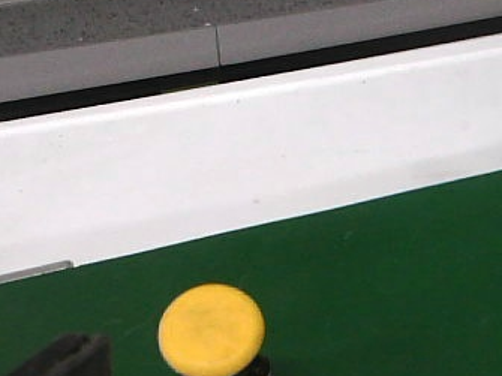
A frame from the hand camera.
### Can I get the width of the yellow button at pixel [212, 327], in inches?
1.5

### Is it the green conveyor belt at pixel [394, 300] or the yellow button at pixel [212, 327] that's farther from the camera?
green conveyor belt

